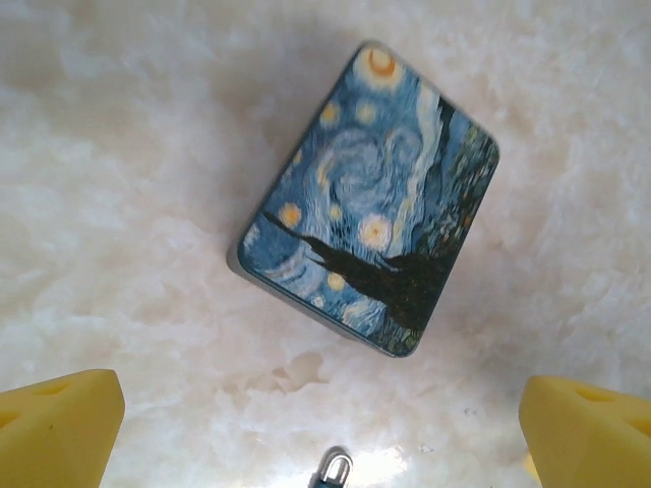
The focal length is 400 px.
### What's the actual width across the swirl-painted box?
around 5.0 inches

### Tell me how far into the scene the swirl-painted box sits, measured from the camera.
around 9.6 inches

